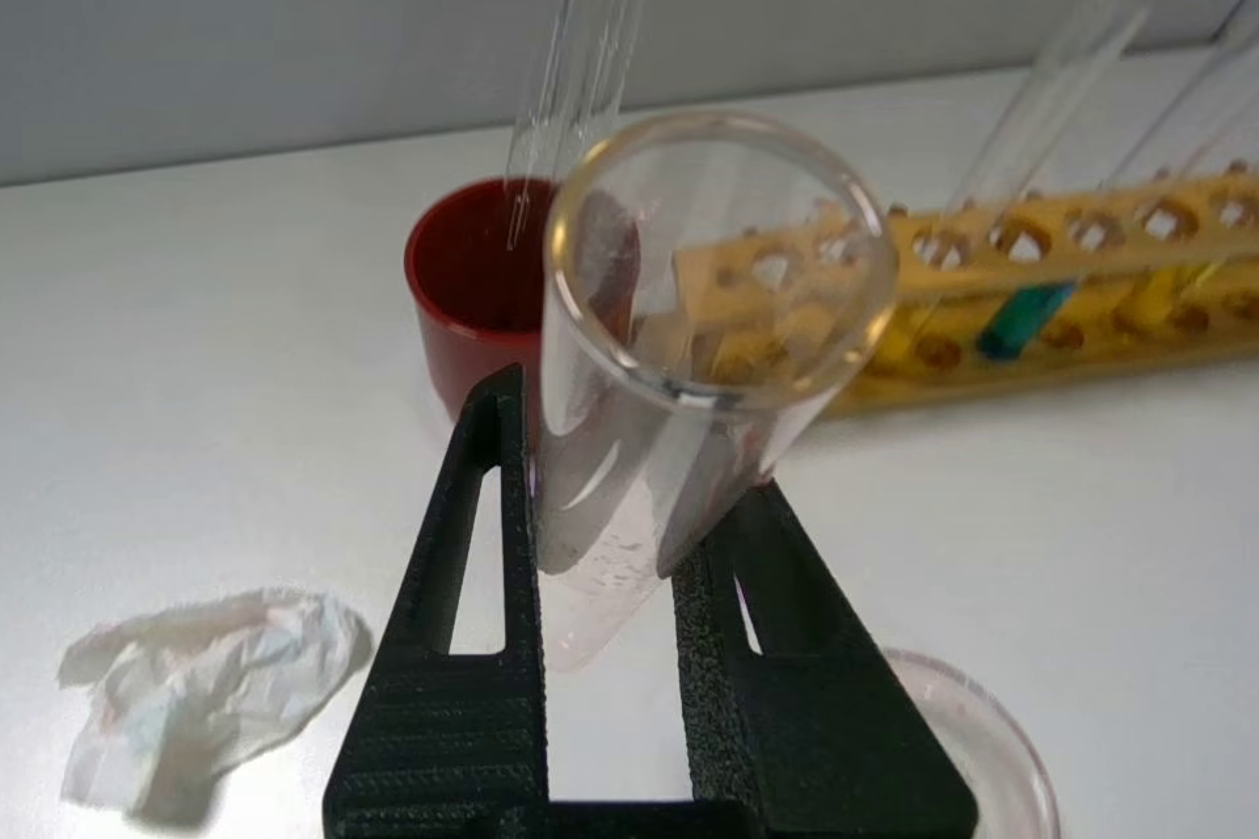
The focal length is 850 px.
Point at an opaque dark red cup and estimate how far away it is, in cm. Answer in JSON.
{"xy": [476, 279], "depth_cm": 35.1}
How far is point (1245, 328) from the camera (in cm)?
37.9
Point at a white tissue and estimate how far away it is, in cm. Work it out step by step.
Pixel: (214, 675)
Endpoints: (189, 606), (227, 769)
Size in pixels = sqrt((227 - 189)**2 + (769 - 606)**2) = 167 px
Actual size ~ 6.3 cm
Distance = focal length * actual size / size in pixels = 850 * 6.3 / 167 = 32.1 cm
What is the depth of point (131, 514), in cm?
36.0
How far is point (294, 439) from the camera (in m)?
0.377
